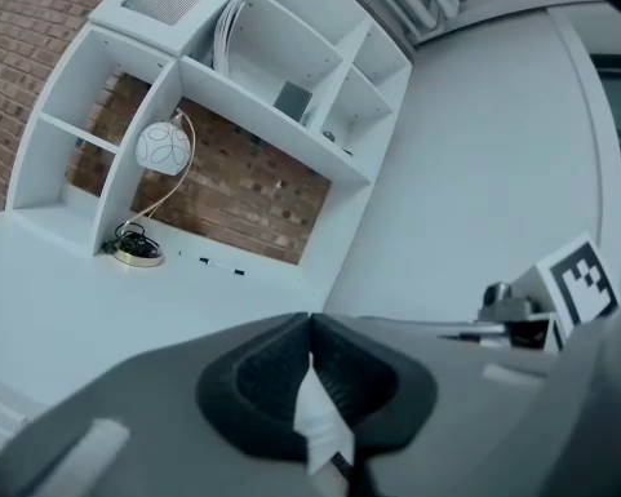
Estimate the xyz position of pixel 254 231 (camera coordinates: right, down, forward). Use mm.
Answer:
(-238, -69, 812)

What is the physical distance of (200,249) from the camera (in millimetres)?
646

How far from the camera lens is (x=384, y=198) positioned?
1.008 m

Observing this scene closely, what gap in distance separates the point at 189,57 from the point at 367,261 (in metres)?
1.059

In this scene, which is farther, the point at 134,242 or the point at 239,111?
the point at 239,111

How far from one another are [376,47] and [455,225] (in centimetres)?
85.3

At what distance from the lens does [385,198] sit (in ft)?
3.280

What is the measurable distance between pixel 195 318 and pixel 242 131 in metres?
0.666

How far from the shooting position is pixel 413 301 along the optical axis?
2.500 feet

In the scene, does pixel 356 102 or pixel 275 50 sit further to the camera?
pixel 356 102

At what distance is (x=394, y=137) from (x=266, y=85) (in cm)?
83.4

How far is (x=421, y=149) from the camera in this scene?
0.866m

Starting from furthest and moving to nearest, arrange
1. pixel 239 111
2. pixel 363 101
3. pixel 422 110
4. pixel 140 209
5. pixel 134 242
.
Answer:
pixel 422 110 > pixel 363 101 > pixel 140 209 > pixel 239 111 > pixel 134 242

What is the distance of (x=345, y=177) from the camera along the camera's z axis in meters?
0.740

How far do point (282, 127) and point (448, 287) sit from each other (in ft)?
2.673

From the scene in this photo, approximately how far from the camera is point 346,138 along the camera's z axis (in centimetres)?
81.7

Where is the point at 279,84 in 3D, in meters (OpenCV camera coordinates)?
(-0.122, -0.636, 0.592)

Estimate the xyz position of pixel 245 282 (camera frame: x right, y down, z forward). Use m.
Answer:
(-0.226, 0.122, 0.671)

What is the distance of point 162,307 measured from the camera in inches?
13.31

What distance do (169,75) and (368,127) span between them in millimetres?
746

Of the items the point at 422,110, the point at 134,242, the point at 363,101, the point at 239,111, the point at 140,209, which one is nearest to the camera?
the point at 134,242

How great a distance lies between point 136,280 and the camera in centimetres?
35.6

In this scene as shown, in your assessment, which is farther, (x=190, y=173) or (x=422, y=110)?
(x=422, y=110)
